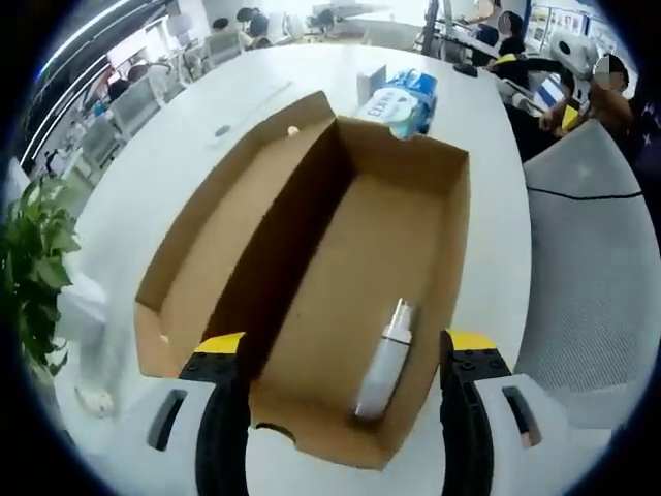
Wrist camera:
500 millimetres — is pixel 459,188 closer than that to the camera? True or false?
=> True
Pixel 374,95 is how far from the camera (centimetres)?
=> It's roughly 28.5 centimetres from the lens.
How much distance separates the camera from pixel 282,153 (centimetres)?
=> Its depth is about 23.8 centimetres.
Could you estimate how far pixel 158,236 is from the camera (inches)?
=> Looks like 10.5 inches.
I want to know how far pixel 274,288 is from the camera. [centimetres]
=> I'd estimate 19.9 centimetres.
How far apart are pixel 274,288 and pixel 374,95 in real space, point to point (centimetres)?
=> ~30.7 centimetres
